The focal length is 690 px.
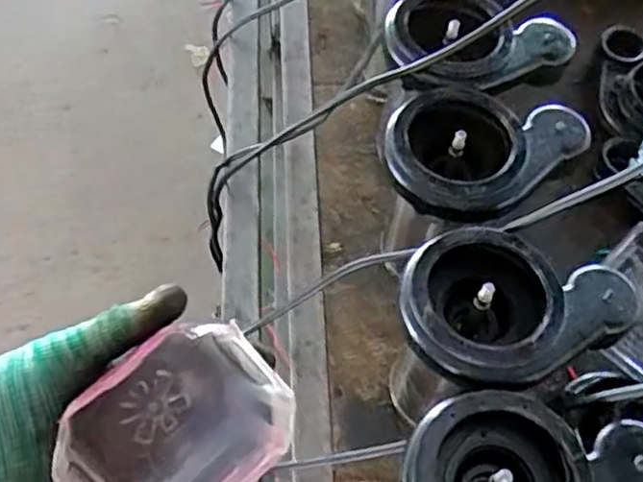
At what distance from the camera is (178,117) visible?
1895 mm

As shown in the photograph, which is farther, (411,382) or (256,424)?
(411,382)

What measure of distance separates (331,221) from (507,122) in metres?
0.232

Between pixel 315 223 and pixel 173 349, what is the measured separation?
36.6 cm

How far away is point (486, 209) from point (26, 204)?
4.530 ft

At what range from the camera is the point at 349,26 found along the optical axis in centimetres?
87.7

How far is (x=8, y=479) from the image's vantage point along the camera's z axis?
1.128 feet

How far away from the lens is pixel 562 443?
0.429m

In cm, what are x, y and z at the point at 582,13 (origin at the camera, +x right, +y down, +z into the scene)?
(33.3, -29.0, 87.5)

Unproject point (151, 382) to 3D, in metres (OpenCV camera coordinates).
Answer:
(-0.089, 0.074, 0.363)

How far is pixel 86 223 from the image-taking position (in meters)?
1.653

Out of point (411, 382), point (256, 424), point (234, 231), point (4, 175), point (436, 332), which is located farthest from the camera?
point (4, 175)

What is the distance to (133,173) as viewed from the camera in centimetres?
176.2

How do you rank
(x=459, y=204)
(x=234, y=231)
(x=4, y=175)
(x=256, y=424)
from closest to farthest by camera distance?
1. (x=256, y=424)
2. (x=459, y=204)
3. (x=234, y=231)
4. (x=4, y=175)

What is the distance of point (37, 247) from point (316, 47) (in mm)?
1059

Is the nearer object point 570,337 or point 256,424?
point 256,424

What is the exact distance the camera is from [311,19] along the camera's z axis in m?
0.903

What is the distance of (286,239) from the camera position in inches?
28.35

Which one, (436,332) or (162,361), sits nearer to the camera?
(162,361)

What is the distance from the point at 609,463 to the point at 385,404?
24.1cm

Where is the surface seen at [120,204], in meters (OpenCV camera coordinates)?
(-0.487, -0.090, 1.687)

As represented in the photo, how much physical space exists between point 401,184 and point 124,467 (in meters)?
0.312

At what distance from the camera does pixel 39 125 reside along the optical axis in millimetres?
1819
